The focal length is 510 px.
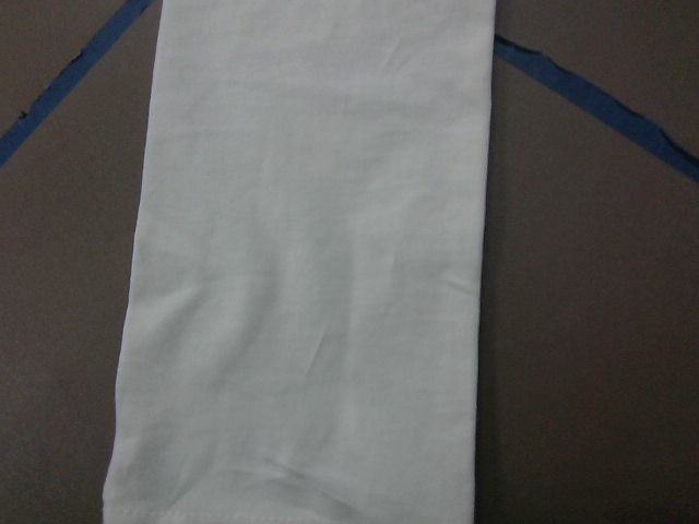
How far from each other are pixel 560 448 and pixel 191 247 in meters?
0.138

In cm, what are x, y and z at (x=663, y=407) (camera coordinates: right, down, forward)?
(9.6, 4.4, 15.5)

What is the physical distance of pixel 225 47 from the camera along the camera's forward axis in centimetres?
19.5

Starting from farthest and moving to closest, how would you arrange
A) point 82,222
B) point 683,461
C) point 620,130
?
point 82,222 → point 620,130 → point 683,461

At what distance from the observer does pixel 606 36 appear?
18.2cm

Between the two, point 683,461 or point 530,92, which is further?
point 530,92

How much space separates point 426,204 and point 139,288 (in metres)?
0.105

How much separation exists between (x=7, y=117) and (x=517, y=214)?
0.208 metres

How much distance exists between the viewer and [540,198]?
0.571 feet

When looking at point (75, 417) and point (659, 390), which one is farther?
point (75, 417)

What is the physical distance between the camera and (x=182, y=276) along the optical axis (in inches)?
7.03

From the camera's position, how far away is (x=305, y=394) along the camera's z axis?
0.165m

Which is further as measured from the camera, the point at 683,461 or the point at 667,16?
the point at 667,16

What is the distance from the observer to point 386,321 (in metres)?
0.166

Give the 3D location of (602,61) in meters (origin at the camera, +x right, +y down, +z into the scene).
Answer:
(0.090, -0.072, 0.180)

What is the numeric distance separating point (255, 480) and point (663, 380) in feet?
0.433

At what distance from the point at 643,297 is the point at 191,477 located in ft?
0.516

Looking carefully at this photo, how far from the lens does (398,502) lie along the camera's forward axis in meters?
0.155

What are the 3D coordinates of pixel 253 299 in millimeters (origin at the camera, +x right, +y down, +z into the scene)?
(-33, 12, 172)

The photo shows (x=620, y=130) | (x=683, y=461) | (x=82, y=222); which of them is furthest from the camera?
(x=82, y=222)

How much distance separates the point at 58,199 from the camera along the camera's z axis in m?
0.199

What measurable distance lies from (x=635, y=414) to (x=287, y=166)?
0.139 m

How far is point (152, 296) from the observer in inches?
7.04
